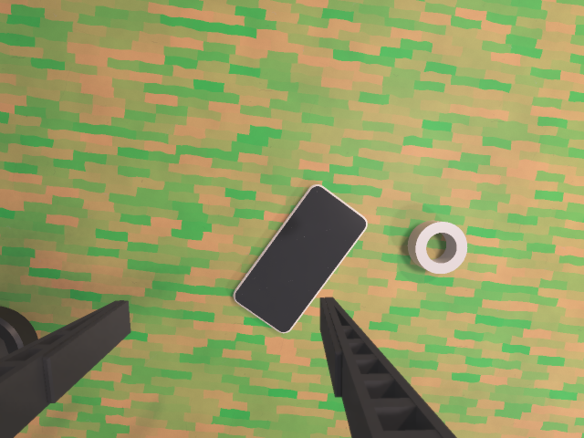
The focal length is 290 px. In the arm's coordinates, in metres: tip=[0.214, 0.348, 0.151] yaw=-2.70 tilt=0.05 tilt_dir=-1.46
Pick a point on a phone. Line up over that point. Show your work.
Phone: pixel (300, 258)
Where the gripper would land: (262, 241)
Error right in the picture ≈ 0.041 m
Error up in the picture ≈ -0.018 m
Picture right, in the arm's axes = (cos(yaw), sin(yaw)) = (cos(-2.70), sin(-2.70)) = (-0.904, -0.427)
Picture up, in the arm's axes = (-sin(yaw), cos(yaw)) = (0.427, -0.904)
Move = error right · picture right + error up · picture up = 0.041 · (-0.904, -0.427) + (-0.018) · (0.427, -0.904) = (-0.045, -0.001) m
New position = tip + move = (0.214, 0.348) + (-0.045, -0.001) = (0.169, 0.347) m
Length of the move = √((-0.045)² + (-0.001)²) = 0.045 m
Lined up already (within 0.02 m)? 0.045 ≥ 0.02, so no
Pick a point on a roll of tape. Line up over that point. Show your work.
Roll of tape: pixel (450, 253)
Where the gripper would land: (262, 241)
Error right in the picture ≈ 0.200 m
Error up in the picture ≈ -0.015 m
Picture right, in the arm's axes = (cos(yaw), sin(yaw)) = (cos(-2.70), sin(-2.70)) = (-0.904, -0.427)
Picture up, in the arm's axes = (-sin(yaw), cos(yaw)) = (0.427, -0.904)
Move = error right · picture right + error up · picture up = 0.200 · (-0.904, -0.427) + (-0.015) · (0.427, -0.904) = (-0.187, -0.072) m
New position = tip + move = (0.214, 0.348) + (-0.187, -0.072) = (0.027, 0.276) m
Length of the move = √((-0.187)² + (-0.072)²) = 0.200 m
Lined up already (within 0.02 m)? 0.200 ≥ 0.02, so no
